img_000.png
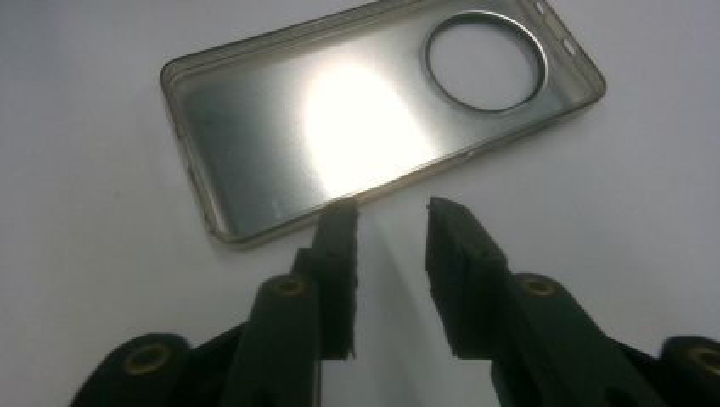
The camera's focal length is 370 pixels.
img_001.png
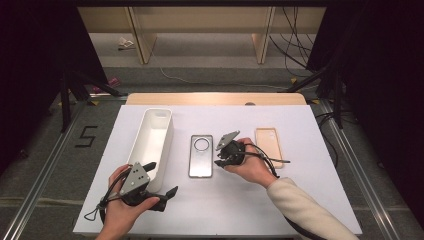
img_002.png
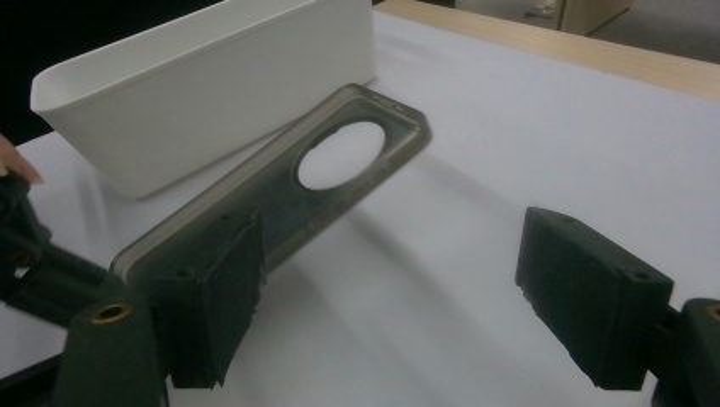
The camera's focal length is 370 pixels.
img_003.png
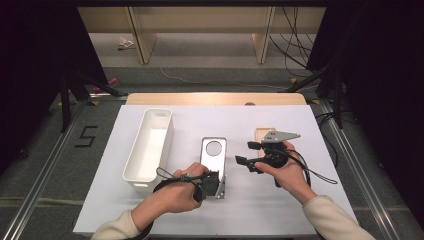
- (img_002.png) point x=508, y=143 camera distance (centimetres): 27.9
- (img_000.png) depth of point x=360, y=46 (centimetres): 16.2
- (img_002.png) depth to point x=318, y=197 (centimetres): 17.1
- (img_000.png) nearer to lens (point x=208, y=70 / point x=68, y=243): point x=68, y=243
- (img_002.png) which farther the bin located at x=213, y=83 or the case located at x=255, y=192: bin
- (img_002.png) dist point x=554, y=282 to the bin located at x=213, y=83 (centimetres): 27.7
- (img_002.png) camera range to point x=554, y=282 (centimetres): 8.5
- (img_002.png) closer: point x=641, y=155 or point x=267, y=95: point x=641, y=155
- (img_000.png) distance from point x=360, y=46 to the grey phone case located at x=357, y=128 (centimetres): 4.1
